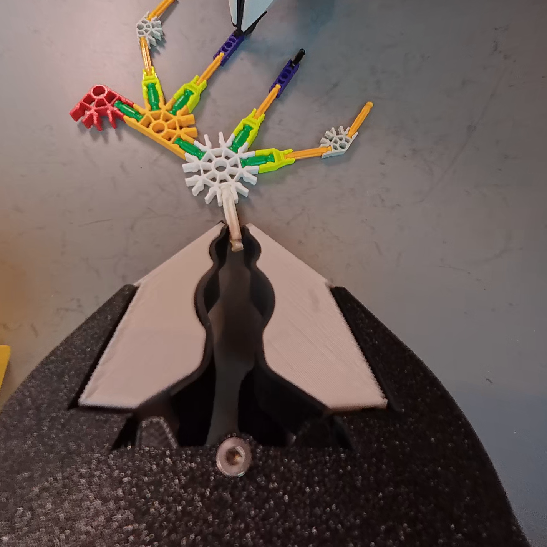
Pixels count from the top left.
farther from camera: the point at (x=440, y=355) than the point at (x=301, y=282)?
Yes.
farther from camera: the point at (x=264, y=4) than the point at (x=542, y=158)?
No.
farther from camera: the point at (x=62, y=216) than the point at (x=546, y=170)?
No.
